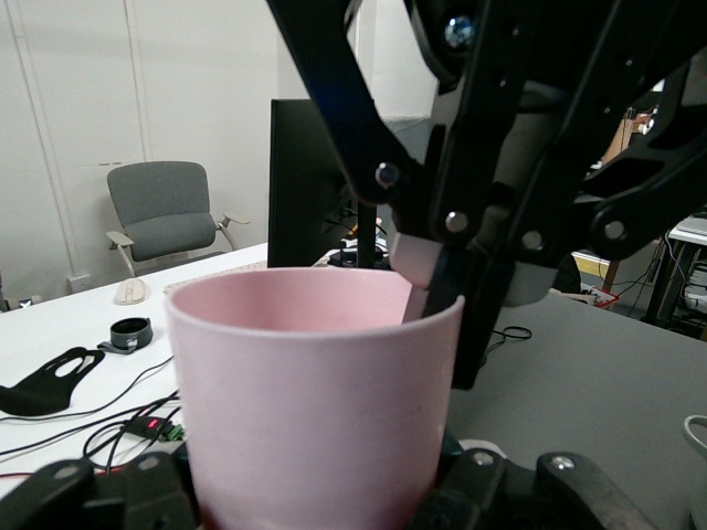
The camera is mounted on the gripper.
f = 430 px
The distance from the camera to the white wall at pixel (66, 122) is 1.80 m.
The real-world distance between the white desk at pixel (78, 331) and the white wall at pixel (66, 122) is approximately 1.36 m.
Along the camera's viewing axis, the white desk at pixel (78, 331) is 0.88 m out.
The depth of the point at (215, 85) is 2.24 m.
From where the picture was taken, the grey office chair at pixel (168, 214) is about 2.04 m away.
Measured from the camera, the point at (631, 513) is 0.09 m away.
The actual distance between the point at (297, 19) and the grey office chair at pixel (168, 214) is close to 2.16 m.
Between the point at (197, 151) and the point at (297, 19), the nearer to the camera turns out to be the point at (297, 19).
